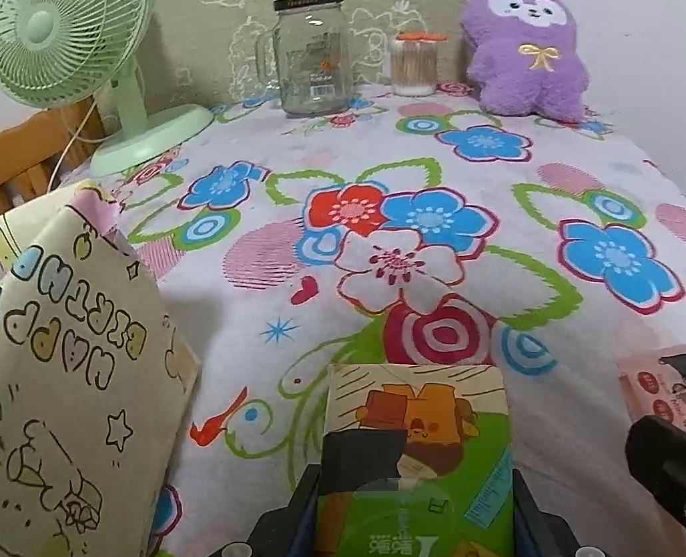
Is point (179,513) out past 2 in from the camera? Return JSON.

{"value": true}

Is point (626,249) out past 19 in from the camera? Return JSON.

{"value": false}

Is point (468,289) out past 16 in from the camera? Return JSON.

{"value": false}

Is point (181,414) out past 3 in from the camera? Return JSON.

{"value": true}

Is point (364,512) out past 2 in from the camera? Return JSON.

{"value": true}

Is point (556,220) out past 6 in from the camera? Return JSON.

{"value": true}

